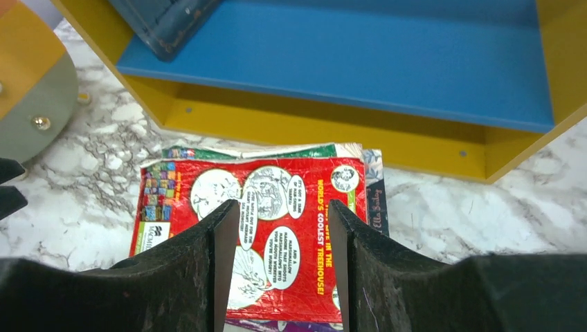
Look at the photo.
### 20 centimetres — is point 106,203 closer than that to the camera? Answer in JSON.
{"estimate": false}

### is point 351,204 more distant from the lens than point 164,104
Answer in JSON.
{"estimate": false}

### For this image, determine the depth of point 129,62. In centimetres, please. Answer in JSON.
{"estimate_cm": 36.5}

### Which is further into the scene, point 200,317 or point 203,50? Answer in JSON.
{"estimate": "point 203,50"}

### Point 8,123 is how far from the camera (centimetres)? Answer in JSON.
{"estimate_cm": 41.0}

